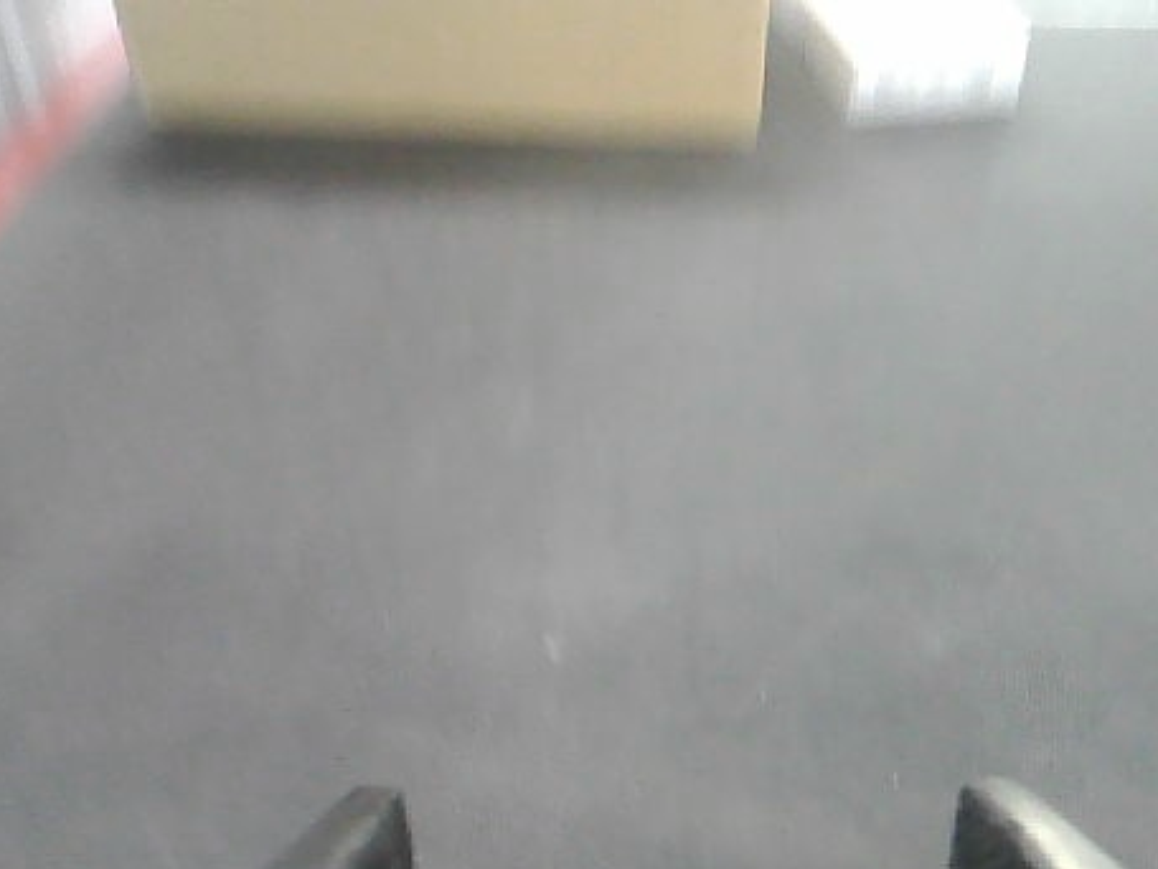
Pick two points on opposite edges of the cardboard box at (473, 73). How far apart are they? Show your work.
Physical size ≈ 44.9 cm
Edge pixels: (138, 73), (763, 73)
Size in pixels = 763 - 138 = 625 px
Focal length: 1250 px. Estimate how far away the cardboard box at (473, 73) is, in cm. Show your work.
Depth = focal length × physical size / size in pixels = 1250 × 44.9 / 625 = 89.8 cm
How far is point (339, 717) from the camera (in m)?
0.477
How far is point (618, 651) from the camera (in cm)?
50.9
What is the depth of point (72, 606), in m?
0.523
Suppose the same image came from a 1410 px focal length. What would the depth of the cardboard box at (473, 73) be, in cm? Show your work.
Depth = focal length × physical size / size in pixels = 1410 × 44.9 / 625 = 101.3 cm
